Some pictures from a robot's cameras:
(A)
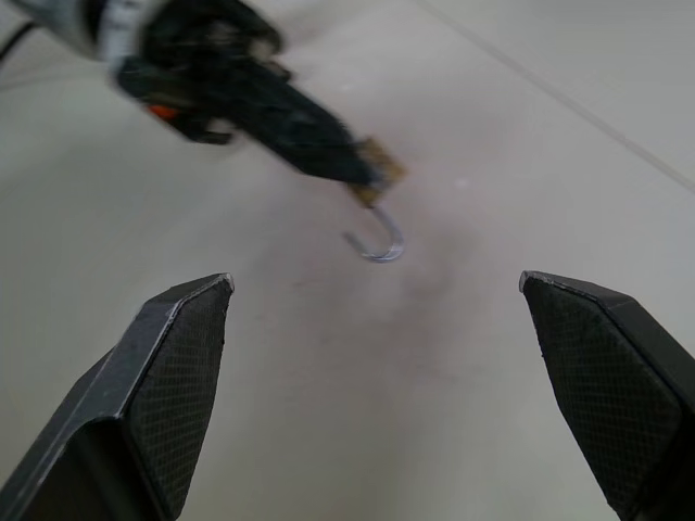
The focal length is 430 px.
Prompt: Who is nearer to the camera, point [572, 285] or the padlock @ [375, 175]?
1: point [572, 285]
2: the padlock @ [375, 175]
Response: 1

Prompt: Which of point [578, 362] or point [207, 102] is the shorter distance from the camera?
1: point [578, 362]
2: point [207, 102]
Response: 1

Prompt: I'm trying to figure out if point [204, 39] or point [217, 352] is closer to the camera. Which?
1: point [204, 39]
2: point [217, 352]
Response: 2

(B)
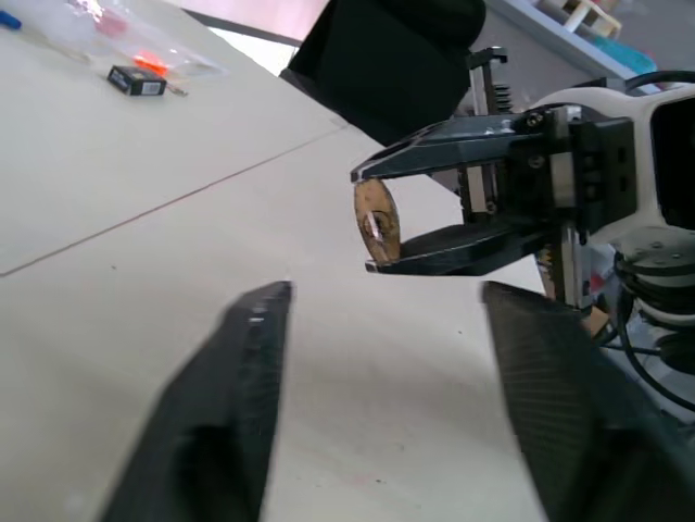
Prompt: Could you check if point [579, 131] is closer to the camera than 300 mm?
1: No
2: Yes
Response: 2

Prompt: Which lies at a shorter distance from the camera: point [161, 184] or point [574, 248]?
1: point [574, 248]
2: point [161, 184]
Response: 1

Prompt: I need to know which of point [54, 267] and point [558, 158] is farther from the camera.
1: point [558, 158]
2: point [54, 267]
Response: 2

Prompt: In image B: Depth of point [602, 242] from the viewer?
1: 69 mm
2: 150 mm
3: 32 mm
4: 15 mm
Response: 2

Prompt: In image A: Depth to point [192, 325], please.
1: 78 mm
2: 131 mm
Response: 1

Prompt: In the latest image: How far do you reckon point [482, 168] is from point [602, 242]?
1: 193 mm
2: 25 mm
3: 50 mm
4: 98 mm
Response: 3

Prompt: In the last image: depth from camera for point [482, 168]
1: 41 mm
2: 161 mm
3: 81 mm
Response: 2

